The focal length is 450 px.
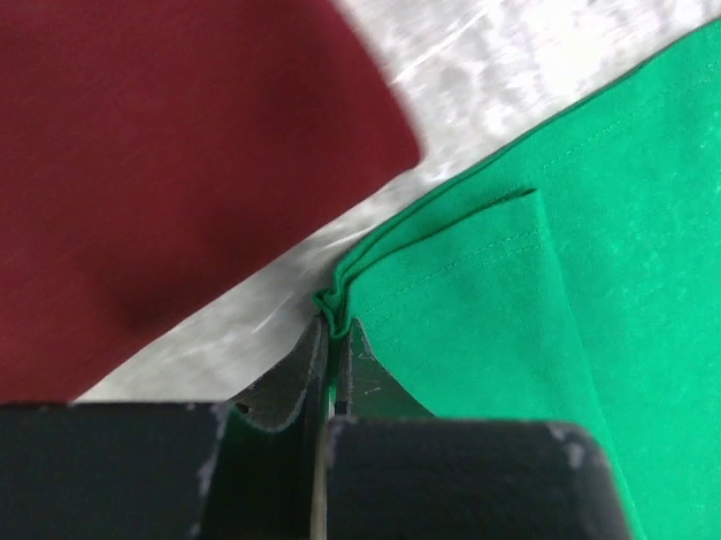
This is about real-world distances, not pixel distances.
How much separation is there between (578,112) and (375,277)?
9.4cm

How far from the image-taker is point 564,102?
6.26 inches

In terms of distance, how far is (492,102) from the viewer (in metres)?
0.151

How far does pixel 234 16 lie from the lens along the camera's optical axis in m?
0.112

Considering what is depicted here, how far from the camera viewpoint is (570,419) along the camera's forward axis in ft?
0.700

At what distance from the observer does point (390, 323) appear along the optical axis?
0.539ft

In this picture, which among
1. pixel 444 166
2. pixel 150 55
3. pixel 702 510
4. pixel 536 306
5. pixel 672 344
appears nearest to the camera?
pixel 150 55

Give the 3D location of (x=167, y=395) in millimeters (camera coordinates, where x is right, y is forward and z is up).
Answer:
(-68, 157, -45)

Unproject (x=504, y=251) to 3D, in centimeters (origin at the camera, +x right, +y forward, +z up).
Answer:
(5.4, 16.9, 0.7)

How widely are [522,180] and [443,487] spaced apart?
15.3cm

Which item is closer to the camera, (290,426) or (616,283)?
(290,426)

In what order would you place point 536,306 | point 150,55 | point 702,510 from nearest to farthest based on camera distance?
point 150,55 → point 536,306 → point 702,510

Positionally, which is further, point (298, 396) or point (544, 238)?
point (544, 238)

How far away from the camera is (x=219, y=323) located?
0.501 feet

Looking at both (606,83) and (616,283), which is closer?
(606,83)

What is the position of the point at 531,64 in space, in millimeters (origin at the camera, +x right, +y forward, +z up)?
(57, 150, 69)

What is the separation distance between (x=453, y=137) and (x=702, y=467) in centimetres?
26.0

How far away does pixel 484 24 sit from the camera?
0.140 metres

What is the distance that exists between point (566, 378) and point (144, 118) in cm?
19.3

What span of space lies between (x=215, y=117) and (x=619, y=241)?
6.44 inches

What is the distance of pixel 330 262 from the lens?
0.512 feet

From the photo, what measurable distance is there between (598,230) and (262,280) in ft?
0.440

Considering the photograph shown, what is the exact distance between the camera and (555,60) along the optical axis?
15.2 centimetres
